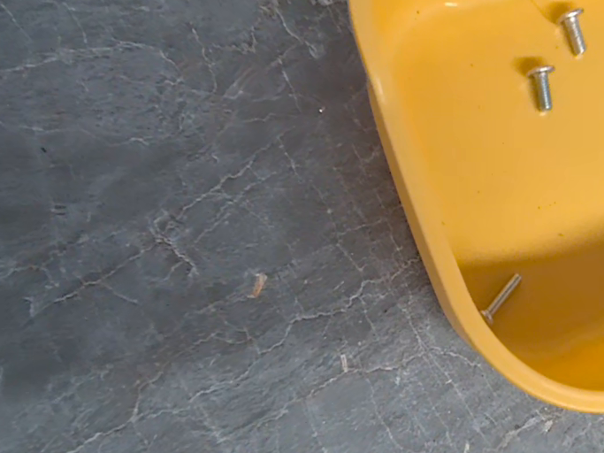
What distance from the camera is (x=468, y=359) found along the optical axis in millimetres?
211

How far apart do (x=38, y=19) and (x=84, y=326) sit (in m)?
0.098

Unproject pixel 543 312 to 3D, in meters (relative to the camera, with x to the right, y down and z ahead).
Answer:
(0.091, 0.030, 0.210)

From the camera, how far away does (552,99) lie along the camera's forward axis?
0.227 metres

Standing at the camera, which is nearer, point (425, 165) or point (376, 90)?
point (376, 90)

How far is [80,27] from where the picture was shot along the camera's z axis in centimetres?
23.6

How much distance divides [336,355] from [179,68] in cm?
10.9

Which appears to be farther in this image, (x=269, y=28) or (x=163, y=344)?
(x=269, y=28)

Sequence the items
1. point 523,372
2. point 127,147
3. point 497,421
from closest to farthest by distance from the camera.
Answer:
point 523,372
point 497,421
point 127,147

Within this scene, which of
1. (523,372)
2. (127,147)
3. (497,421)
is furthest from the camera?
(127,147)

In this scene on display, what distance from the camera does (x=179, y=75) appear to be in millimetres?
233

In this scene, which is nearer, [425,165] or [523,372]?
[523,372]

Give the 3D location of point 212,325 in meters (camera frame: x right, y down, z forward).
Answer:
(-0.028, 0.032, 0.215)

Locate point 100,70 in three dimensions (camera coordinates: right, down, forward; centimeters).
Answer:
(-6.4, -4.8, 23.3)

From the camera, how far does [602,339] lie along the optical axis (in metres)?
0.206

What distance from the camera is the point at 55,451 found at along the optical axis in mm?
208

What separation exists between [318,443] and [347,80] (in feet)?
0.411

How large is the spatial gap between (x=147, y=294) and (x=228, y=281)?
2.6 cm

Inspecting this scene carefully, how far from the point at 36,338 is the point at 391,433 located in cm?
11.8

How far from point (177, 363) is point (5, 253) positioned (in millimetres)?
61

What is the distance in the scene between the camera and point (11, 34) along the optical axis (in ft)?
0.773

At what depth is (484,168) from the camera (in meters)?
0.222

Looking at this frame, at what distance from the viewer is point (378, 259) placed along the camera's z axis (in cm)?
21.9
